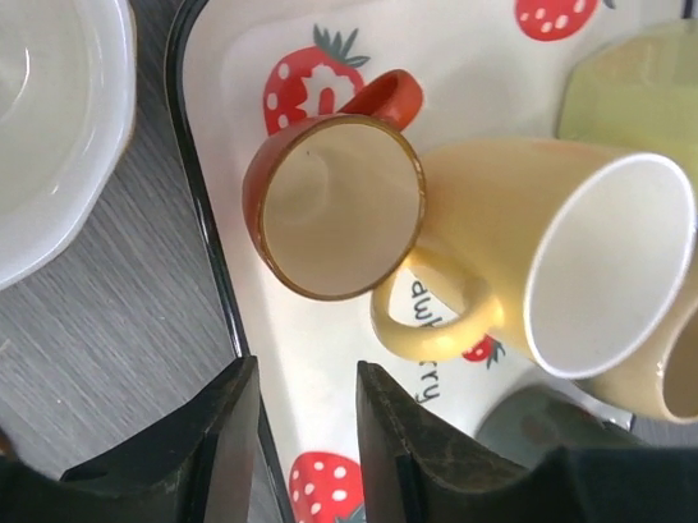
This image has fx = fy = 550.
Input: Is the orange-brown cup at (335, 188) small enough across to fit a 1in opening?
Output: No
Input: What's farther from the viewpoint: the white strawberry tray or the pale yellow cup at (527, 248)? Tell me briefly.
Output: The white strawberry tray is more distant.
